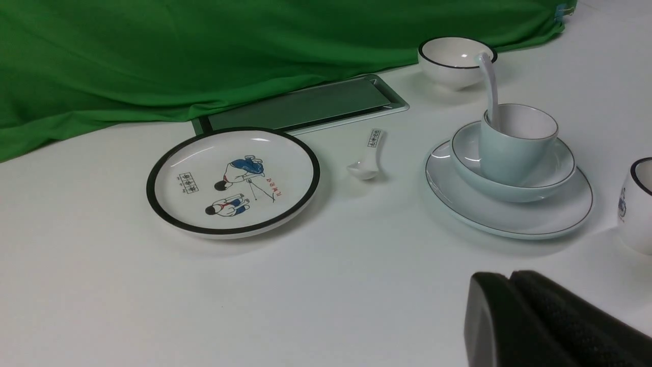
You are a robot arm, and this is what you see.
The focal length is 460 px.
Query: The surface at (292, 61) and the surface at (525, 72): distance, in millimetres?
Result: 381 millimetres
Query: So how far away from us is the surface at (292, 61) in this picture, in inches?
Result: 27 inches
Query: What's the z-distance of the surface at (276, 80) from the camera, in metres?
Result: 0.68 metres
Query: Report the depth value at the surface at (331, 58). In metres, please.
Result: 0.71 metres
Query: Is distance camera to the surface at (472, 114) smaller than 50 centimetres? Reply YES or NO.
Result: NO
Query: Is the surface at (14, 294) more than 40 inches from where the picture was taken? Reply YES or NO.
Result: NO
